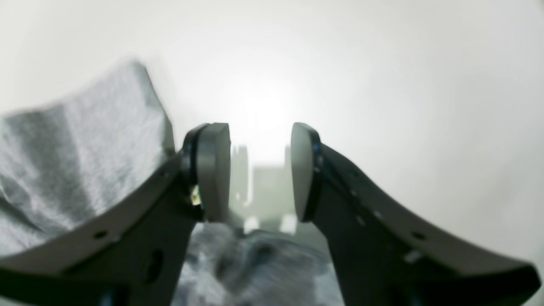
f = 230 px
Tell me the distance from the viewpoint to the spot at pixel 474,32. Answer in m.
Estimated at 0.196 m.

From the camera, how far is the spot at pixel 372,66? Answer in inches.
Looks like 7.6 in.

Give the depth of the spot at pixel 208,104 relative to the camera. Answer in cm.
Maybe 19.1 cm.

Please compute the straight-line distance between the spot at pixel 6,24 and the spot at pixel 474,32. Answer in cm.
They're about 38.8 cm apart.

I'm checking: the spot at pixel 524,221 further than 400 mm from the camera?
Nope

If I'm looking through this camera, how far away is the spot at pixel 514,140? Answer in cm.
Its depth is about 20.0 cm.

